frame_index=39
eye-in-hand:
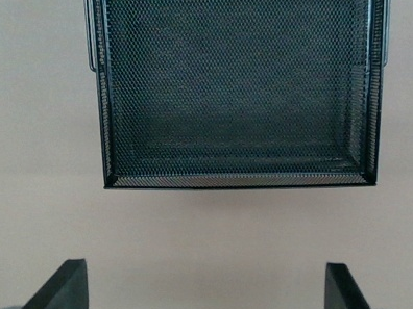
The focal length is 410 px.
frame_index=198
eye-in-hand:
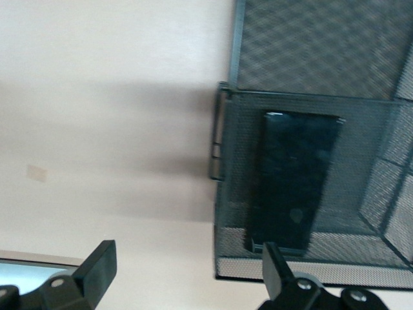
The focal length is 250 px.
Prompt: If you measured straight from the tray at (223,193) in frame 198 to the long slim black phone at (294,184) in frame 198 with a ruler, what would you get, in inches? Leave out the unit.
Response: 3

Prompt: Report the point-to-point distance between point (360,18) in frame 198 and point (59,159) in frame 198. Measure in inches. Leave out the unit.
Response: 19

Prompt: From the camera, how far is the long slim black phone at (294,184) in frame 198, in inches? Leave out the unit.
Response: 10

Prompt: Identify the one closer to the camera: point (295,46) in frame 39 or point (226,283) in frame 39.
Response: point (295,46) in frame 39

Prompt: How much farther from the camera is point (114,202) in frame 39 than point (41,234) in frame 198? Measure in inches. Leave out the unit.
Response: 4

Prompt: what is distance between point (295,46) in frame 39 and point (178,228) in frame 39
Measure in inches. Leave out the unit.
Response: 11

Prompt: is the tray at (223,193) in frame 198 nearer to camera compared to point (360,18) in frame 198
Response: Yes.

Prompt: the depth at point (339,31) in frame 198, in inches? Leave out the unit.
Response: 13

